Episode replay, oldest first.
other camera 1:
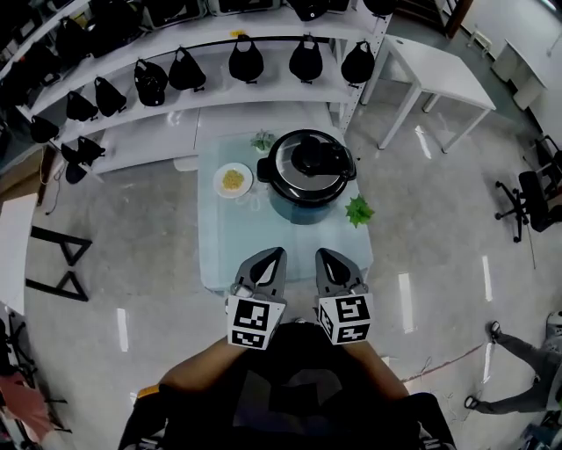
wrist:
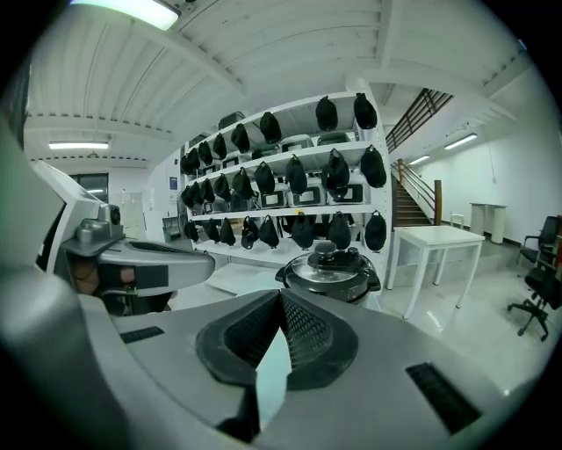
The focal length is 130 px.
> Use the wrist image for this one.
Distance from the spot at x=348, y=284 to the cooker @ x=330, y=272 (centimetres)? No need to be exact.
roughly 5cm
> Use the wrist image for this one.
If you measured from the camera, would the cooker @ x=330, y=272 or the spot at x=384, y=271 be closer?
the cooker @ x=330, y=272
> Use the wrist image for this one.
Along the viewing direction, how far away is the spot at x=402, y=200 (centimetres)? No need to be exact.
roughly 294cm
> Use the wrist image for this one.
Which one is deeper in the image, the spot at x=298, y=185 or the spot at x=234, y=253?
the spot at x=234, y=253
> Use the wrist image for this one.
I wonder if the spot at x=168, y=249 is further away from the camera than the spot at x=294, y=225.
no
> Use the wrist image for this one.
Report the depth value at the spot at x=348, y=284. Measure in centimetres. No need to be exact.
roughly 26cm
